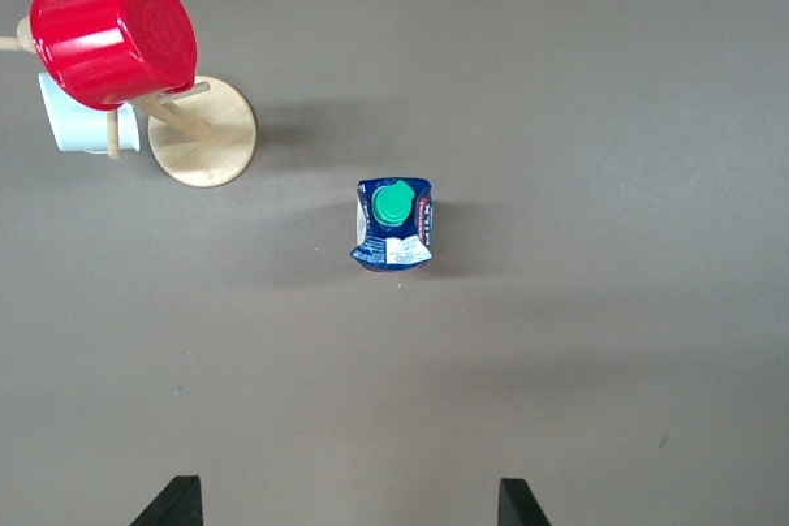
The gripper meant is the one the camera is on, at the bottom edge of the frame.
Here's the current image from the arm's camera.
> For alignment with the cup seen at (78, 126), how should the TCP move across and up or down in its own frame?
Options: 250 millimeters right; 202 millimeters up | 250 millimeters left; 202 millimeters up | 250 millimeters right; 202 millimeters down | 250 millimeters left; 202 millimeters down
250 millimeters left; 202 millimeters up
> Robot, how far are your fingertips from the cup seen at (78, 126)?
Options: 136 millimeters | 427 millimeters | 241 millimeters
427 millimeters
